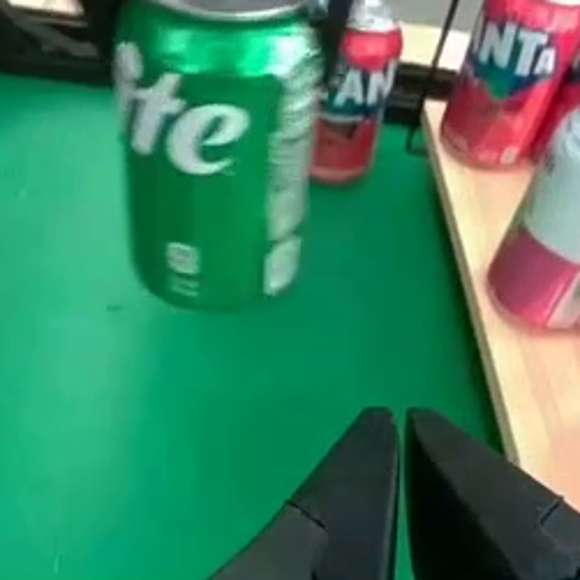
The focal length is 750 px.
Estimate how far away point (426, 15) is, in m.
2.67
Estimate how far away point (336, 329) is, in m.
0.45
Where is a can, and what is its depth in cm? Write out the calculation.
Location: (213, 128)
Endpoints: (123, 124), (310, 124)
Apparent size = 310 - 123 = 187 px
True size: about 6.0 cm
Depth = focal length * true size / apparent size = 750 * 6.0 / 187 = 24.1 cm
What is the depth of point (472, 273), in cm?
44.2
